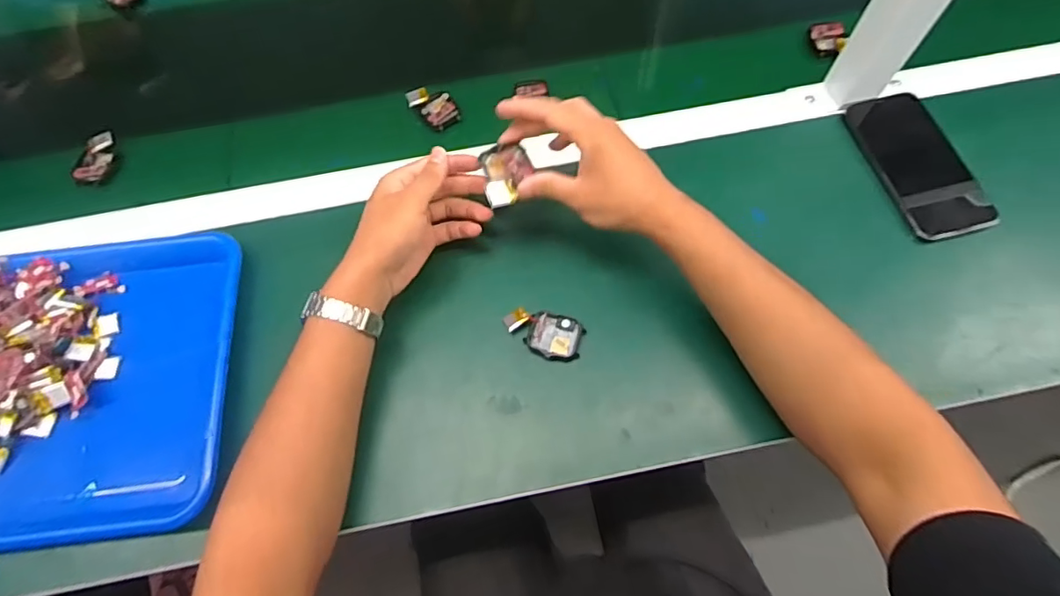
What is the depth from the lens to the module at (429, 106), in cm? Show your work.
Edges: (414, 89), (451, 126)
True size across the line of sight: about 5.6 cm
Apparent size = sqrt((451 - 414)^2 + (126 - 89)^2) = 52 px
Focal length: about 530 px
Distance from the camera = focal length * true size / apparent size = 530 * 5.6 / 52 = 57.1 cm
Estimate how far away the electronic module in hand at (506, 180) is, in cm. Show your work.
Edges: (506, 144), (506, 206)
True size across the line of sight: about 5.0 cm
Apparent size = 206 - 144 = 62 px
Distance from the camera = focal length * true size / apparent size = 530 * 5.0 / 62 = 42.7 cm
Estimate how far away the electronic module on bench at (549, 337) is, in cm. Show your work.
Edges: (503, 321), (582, 339)
True size across the line of sight: about 7.0 cm
Apparent size = sqrt((582 - 503)^2 + (339 - 321)^2) = 81 px
Distance from the camera = focal length * true size / apparent size = 530 * 7.0 / 81 = 45.8 cm
